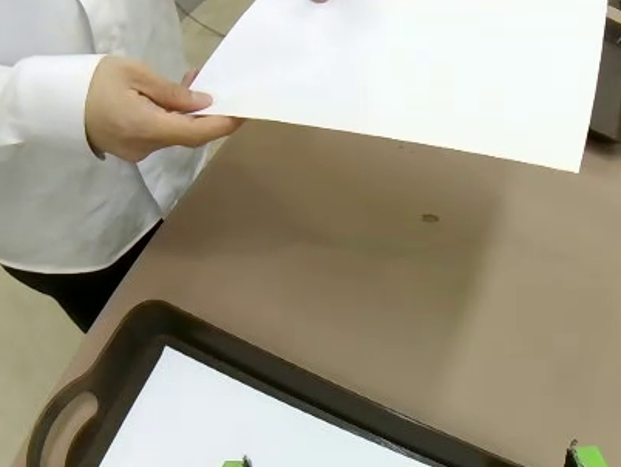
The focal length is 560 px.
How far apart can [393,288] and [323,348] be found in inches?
3.54

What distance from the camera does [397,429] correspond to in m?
0.429

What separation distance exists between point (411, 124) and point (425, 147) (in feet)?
0.884

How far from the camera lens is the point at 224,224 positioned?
556 millimetres

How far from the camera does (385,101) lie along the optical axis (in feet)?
1.222

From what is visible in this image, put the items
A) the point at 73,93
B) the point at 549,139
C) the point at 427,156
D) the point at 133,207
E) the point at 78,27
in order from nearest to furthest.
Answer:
the point at 549,139 < the point at 73,93 < the point at 78,27 < the point at 427,156 < the point at 133,207

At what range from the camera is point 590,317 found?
0.505 meters

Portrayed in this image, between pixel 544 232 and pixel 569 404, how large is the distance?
0.620 ft

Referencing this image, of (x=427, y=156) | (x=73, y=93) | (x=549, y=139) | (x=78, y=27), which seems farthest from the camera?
(x=427, y=156)

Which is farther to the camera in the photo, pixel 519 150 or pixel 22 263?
pixel 22 263

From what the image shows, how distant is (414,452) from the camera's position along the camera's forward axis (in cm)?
43.1

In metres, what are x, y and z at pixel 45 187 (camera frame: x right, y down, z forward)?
(-0.284, -0.053, 0.553)

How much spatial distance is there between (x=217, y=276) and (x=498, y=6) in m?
0.343

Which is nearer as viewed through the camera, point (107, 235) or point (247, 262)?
point (247, 262)

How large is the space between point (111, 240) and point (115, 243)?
10 mm

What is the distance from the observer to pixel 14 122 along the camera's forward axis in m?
0.386

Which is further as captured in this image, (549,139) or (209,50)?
(209,50)

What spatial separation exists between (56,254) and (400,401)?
43.7 centimetres

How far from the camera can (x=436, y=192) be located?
0.583 metres

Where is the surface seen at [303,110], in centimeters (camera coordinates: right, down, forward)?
(-0.6, -8.6, 38.8)

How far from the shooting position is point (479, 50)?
377 mm

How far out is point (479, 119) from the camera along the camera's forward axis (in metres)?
0.343

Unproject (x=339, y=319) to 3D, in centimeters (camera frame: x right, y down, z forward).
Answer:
(2.5, 7.8, 50.3)
